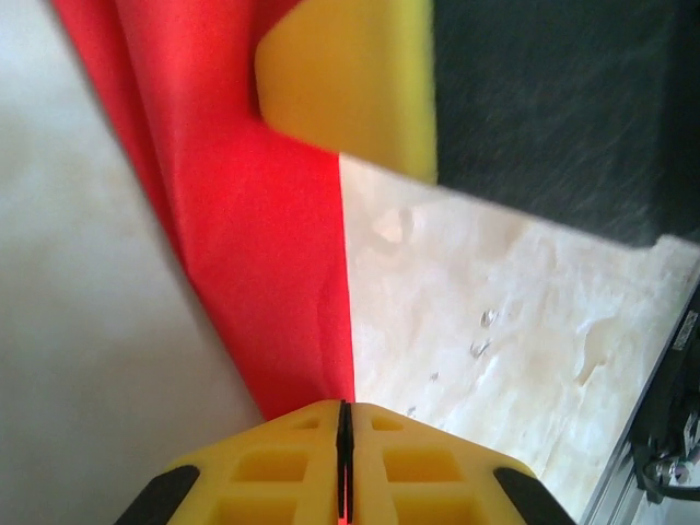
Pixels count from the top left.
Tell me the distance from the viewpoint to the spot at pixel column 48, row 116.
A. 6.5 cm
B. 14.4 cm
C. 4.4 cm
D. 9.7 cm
A. 6.5 cm

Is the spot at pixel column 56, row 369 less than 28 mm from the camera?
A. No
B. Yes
A. No

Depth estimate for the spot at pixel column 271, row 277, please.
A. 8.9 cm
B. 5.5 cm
A. 8.9 cm

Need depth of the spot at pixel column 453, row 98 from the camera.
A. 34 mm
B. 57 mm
B. 57 mm

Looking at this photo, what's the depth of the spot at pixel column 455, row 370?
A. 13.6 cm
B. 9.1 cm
A. 13.6 cm

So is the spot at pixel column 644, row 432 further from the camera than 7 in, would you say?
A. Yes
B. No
A. Yes

